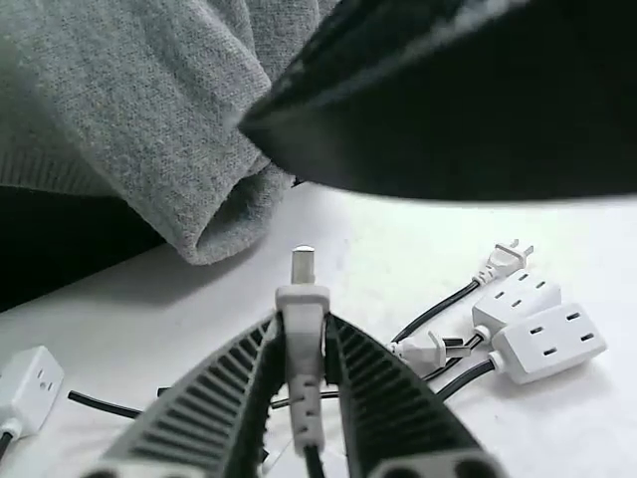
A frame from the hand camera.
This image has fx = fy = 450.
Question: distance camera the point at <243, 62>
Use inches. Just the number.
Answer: 12.4

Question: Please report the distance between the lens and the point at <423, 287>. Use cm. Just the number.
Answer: 28.2

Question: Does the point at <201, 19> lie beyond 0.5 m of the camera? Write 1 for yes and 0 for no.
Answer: 0

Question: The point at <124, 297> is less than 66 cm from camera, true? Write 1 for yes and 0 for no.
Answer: 1

